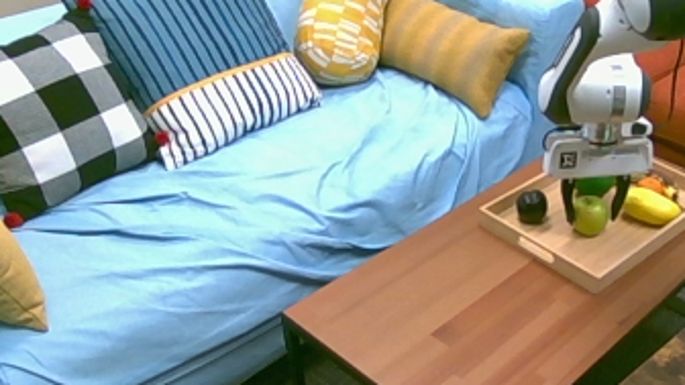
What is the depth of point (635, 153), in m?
1.463
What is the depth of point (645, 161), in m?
1.473
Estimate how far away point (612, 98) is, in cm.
128.6
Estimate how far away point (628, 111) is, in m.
1.299
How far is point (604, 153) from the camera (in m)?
1.455
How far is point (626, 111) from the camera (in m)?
1.299
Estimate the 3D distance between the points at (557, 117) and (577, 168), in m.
0.181
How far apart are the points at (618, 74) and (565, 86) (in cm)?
10.2
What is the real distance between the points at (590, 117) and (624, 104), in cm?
5.7
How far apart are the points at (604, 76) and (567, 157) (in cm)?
19.7
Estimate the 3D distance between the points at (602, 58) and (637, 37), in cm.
7.0
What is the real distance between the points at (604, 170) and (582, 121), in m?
0.184
